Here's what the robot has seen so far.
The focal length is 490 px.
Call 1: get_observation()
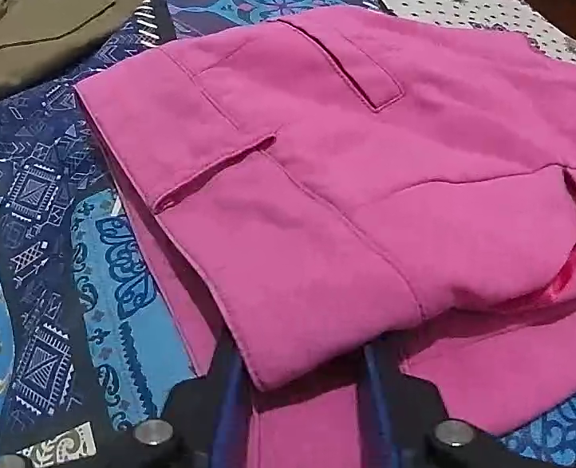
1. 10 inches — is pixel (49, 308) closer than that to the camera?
yes
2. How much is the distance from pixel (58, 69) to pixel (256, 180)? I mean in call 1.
around 10.4 inches
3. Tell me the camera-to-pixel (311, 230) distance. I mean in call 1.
around 5.2 inches
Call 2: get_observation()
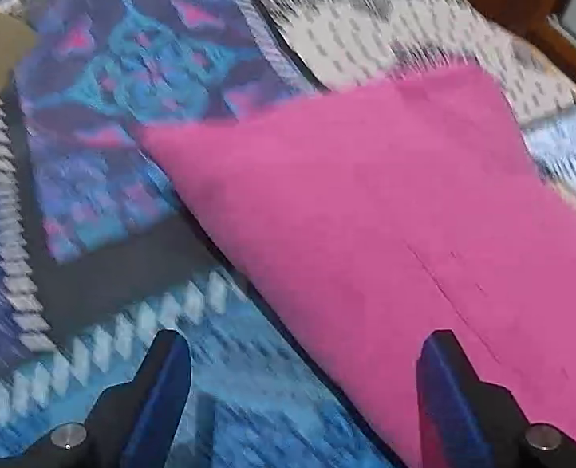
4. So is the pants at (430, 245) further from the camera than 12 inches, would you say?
no
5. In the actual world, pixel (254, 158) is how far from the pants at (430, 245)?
around 2.8 inches
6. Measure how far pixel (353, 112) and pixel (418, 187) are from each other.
around 1.8 inches
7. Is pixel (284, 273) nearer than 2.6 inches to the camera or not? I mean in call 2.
no
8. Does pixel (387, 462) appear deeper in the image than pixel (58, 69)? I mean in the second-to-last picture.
no
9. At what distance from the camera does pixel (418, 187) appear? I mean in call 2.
around 6.9 inches
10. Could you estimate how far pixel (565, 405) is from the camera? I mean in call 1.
around 4.7 inches
